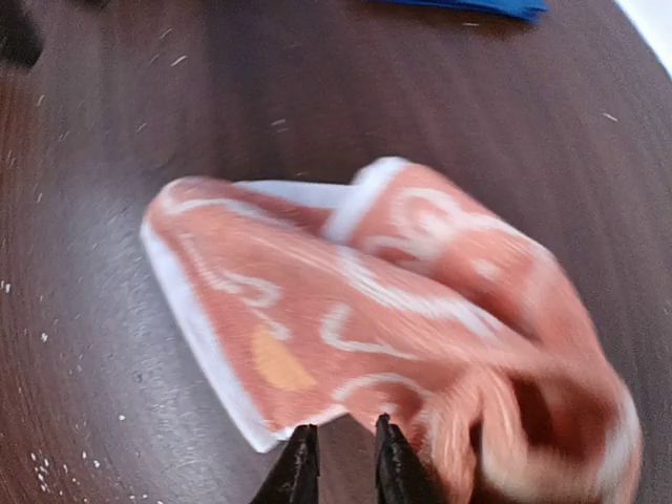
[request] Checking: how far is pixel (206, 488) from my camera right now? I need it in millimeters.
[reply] Looks like 152mm.
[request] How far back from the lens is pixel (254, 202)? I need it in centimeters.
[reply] 16.0cm.
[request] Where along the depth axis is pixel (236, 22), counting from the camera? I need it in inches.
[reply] That's 7.9in.
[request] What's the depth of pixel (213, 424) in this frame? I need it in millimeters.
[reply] I'd say 159mm.
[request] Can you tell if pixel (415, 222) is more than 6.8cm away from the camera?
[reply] Yep.
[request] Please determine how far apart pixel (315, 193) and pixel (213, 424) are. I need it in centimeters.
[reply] 13.0cm or so.
